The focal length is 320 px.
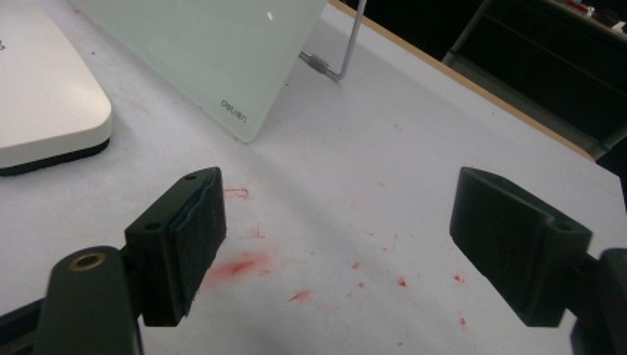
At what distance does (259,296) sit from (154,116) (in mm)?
130

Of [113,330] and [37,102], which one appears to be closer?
[113,330]

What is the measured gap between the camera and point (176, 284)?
2.74 inches

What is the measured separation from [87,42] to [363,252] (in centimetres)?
23.8

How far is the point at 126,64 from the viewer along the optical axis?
22.4 centimetres

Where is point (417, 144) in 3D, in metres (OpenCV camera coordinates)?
(0.091, -0.029, 0.280)

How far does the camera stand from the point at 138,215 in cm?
15.2

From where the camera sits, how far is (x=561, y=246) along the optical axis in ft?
0.223

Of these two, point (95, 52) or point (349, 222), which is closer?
point (349, 222)

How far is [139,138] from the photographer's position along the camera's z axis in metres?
0.183

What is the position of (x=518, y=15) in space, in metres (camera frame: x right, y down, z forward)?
(0.859, -0.676, 1.333)

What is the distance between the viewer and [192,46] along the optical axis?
20.9cm

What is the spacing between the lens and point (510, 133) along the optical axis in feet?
1.191

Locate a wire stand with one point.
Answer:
(349, 51)

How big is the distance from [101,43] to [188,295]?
235 mm

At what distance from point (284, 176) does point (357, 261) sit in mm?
67

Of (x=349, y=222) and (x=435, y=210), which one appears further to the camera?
(x=435, y=210)

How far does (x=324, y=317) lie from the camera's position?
0.149m
